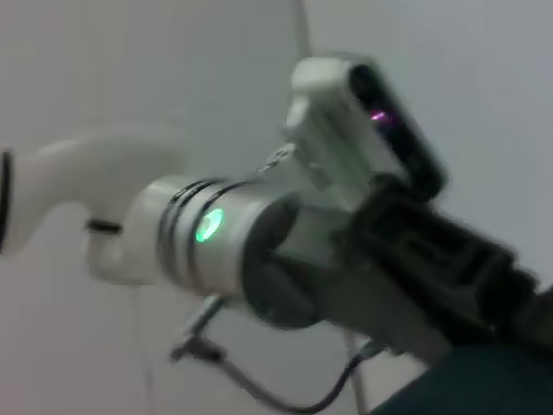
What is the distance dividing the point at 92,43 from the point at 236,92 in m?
0.226

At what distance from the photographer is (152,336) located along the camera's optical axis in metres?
1.252

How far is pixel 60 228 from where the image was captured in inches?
48.45

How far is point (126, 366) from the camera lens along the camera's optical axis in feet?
4.105

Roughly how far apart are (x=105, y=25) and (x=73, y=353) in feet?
1.659

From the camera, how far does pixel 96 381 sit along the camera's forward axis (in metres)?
1.251

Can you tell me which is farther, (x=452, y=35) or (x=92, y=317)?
(x=92, y=317)

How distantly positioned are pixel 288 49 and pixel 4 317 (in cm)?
59.8

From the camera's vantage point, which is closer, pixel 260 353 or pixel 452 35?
pixel 452 35

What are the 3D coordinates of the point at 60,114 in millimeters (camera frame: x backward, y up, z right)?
(-1217, 140, -323)

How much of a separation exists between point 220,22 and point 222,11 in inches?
0.72

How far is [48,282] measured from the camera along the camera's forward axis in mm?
1239

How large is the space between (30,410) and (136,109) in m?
0.492

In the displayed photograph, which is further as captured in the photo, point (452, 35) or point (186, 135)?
point (186, 135)

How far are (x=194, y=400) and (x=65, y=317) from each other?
0.237 meters

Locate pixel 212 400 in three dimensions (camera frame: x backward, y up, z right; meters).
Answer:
(-1.271, -0.308, -0.102)

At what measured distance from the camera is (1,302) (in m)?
1.239

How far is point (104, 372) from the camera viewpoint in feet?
4.105

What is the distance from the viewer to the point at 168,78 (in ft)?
4.070

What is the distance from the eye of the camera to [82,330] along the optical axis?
124.7cm

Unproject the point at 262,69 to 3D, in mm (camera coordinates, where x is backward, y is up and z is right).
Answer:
(-1245, 218, -21)
